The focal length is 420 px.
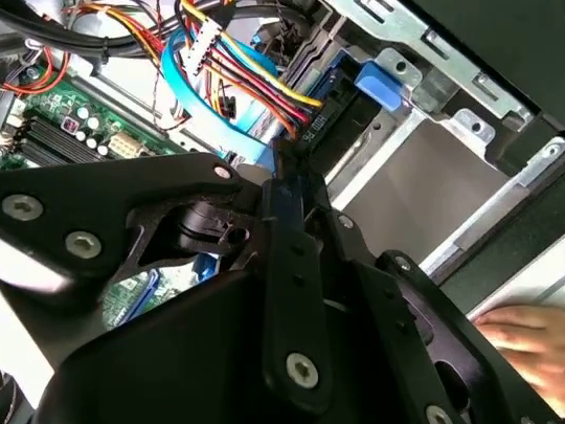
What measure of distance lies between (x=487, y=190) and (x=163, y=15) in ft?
0.739

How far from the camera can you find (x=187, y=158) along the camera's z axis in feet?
0.362

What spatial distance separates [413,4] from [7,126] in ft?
0.892

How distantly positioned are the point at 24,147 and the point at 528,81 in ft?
1.028

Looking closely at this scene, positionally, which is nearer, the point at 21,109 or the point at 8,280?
the point at 8,280

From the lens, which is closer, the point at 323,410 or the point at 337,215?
the point at 323,410

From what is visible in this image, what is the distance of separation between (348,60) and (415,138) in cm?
14.7

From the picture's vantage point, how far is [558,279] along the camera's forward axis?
1.235 ft

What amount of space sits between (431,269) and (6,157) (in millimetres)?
311

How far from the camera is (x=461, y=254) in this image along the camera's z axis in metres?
0.160

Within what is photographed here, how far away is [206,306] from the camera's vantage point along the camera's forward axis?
0.260 ft

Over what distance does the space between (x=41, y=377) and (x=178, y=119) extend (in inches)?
9.60

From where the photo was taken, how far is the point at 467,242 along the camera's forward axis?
0.159 metres

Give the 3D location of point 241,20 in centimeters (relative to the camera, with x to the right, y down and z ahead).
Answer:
(-2.8, -12.9, 27.1)

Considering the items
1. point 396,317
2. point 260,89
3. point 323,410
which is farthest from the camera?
point 260,89

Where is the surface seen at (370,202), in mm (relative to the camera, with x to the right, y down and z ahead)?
(61, -7, 291)

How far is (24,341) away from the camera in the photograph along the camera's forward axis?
66 millimetres

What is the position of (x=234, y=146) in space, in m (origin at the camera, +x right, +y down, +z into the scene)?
(-0.018, -0.025, 0.156)

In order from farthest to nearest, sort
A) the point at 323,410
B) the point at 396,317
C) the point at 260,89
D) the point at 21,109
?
1. the point at 21,109
2. the point at 260,89
3. the point at 396,317
4. the point at 323,410

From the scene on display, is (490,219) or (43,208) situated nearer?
(43,208)

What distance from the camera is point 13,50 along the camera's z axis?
23.4 cm

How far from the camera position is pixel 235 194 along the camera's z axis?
0.114 meters

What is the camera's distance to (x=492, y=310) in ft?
1.283
